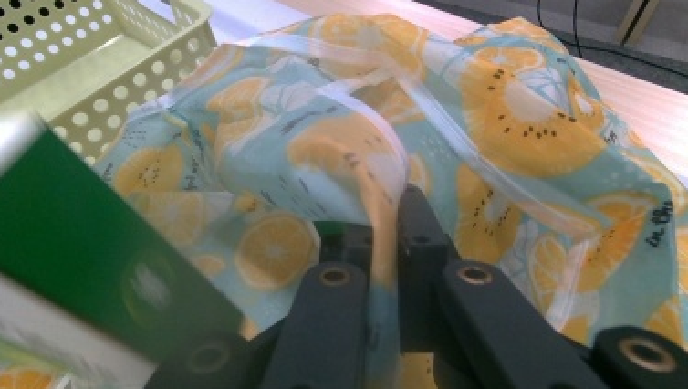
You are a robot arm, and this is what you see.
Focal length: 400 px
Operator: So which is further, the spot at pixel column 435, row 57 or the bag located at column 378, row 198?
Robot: The spot at pixel column 435, row 57.
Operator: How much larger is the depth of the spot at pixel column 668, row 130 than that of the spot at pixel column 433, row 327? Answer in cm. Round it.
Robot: 22 centimeters.
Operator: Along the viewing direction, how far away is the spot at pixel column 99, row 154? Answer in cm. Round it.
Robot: 27 centimeters.
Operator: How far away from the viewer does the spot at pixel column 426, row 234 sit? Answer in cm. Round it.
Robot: 8 centimeters.
